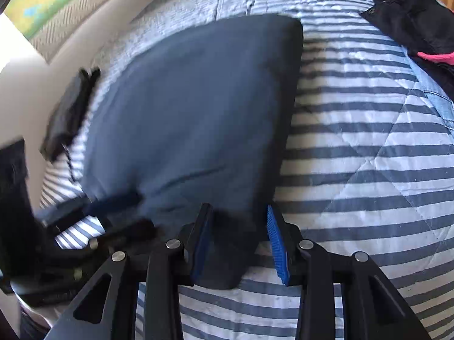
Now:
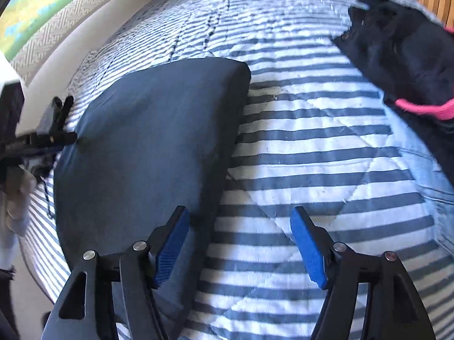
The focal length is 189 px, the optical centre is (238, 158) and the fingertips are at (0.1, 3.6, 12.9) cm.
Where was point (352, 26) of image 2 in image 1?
[375, 4]
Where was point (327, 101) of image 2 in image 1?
[365, 54]
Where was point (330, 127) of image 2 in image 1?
[371, 71]
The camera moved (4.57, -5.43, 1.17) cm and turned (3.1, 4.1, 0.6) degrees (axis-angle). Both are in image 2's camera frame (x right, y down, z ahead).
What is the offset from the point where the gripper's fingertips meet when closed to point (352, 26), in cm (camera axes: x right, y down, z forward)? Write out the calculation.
Same point in image 1: (375, 4)
Lens distortion: too large to triangulate
Estimated depth ≈ 15.6 cm
Right of the camera ≈ 13.9 cm
Down from the camera ≈ -16.1 cm
From the fingertips = (right, down, depth) − fingertips = (13.9, -16.1, 15.6) − (0.1, 3.6, 12.9) = (13.8, -19.7, 2.7) cm
Is that point where the fingertips would close? no
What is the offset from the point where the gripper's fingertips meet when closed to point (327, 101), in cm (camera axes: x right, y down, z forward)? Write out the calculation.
Same point in image 1: (365, 54)
Lens distortion: too large to triangulate
Estimated depth ≈ 14.9 cm
Right of the camera ≈ 8.0 cm
Down from the camera ≈ -5.1 cm
From the fingertips = (right, down, depth) − fingertips = (8.0, -5.1, 14.9) − (0.1, 3.6, 12.9) = (7.9, -8.7, 2.0) cm
Is that point where the fingertips would close? no
